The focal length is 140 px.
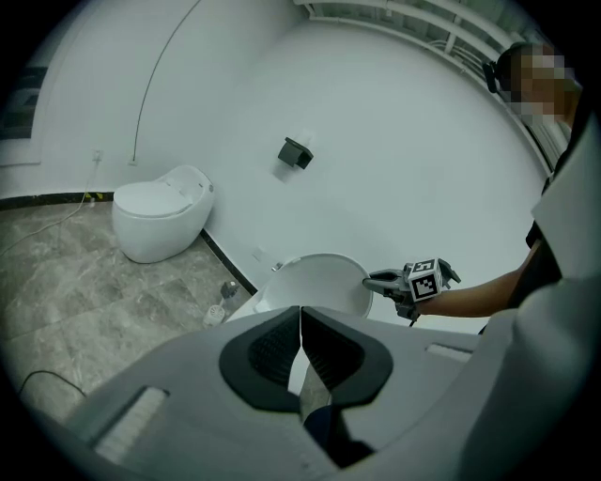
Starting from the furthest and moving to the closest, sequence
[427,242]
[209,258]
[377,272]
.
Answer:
[209,258] → [427,242] → [377,272]

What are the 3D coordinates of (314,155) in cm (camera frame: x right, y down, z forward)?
(8.6, -52.3, 82.1)

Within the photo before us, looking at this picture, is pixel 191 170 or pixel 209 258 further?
pixel 209 258

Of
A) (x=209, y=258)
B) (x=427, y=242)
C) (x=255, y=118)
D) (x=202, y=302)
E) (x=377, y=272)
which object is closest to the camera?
(x=377, y=272)

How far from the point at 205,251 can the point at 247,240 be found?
1.582ft

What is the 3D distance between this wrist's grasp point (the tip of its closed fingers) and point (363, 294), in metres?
0.356

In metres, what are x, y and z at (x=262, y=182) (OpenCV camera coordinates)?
(-0.273, -0.398, 0.962)

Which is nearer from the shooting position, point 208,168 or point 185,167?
point 185,167

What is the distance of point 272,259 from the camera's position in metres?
1.009

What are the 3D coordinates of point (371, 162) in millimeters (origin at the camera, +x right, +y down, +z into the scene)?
(413, -439, 722)

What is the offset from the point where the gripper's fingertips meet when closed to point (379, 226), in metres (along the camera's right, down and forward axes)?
(0.451, -0.119, 0.648)

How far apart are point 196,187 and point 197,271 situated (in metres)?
0.631

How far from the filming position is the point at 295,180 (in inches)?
34.72

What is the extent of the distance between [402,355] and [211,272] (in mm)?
1278

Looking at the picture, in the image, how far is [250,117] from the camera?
929 millimetres

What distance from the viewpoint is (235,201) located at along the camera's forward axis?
106.3 centimetres

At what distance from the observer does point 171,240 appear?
736mm

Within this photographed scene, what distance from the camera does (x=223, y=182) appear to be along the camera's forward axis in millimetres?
1086

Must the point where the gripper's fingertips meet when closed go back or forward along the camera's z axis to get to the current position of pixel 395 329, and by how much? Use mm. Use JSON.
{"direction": "back", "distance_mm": 52}

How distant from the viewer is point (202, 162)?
1.174m

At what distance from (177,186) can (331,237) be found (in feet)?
3.685

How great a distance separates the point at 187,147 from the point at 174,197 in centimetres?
78.7

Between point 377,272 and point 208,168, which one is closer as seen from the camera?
point 377,272

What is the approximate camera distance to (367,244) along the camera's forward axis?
0.793 metres

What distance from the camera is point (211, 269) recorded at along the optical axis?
3.482ft

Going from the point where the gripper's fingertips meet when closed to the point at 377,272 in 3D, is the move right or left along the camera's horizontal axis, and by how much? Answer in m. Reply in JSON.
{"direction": "right", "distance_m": 0.223}

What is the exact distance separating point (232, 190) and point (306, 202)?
64.3 cm
